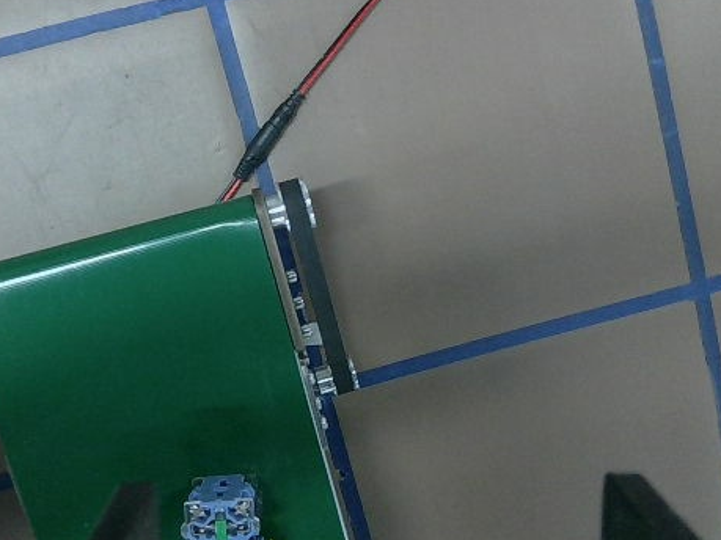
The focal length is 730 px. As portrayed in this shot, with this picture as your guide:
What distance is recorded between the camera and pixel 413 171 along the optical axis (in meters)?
0.428

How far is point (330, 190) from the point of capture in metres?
0.423

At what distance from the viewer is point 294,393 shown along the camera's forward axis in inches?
14.37

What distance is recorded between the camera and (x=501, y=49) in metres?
0.422

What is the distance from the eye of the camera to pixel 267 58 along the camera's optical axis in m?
0.406

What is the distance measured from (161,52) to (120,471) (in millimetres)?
226

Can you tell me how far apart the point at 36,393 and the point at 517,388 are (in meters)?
0.276

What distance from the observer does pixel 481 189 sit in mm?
435

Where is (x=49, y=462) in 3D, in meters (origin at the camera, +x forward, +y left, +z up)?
(0.356, 0.153, -0.095)

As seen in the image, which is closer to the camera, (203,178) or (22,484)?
(22,484)

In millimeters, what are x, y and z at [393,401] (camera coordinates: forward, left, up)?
(450, -20, -80)

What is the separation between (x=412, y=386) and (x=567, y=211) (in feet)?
0.464

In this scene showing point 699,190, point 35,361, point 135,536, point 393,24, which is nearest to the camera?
point 135,536

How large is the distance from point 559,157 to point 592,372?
13.5 cm

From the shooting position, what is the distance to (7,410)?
349 millimetres

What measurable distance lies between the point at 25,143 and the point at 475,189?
0.260m

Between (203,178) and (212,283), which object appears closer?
(212,283)

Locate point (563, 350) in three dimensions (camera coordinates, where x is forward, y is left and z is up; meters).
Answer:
(0.458, -0.124, -0.049)

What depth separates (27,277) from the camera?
340 millimetres

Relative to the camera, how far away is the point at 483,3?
416 mm

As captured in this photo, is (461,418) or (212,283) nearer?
(212,283)

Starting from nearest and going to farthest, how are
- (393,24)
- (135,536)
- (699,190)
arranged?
1. (135,536)
2. (393,24)
3. (699,190)
